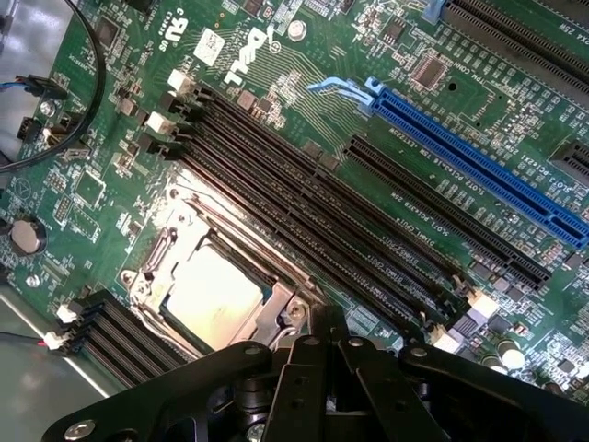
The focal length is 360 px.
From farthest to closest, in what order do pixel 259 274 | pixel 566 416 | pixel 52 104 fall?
pixel 52 104
pixel 259 274
pixel 566 416

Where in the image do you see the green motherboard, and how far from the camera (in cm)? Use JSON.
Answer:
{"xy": [304, 55], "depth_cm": 15.1}

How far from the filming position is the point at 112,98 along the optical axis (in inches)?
7.11

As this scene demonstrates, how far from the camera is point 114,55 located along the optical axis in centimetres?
17.6

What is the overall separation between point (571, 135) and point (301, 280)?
4.62 inches

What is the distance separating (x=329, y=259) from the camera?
0.159m

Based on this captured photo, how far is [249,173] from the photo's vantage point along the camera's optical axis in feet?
0.536

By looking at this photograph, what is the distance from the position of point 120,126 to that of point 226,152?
61 millimetres

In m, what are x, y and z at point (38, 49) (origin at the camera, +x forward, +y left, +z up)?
(0.209, 0.149, 0.103)

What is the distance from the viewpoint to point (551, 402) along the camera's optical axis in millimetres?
82

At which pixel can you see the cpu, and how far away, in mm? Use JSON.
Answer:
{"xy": [211, 296], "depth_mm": 172}

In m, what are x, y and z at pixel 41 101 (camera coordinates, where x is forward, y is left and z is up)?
(0.193, 0.136, 0.067)

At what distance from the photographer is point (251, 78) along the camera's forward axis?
0.159 meters

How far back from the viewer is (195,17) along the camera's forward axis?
0.162 m

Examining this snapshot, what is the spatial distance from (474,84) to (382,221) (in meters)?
0.062

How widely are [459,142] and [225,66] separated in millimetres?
104

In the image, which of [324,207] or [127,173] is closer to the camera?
[324,207]

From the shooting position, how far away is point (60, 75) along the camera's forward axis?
0.614ft

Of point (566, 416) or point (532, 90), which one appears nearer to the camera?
point (566, 416)
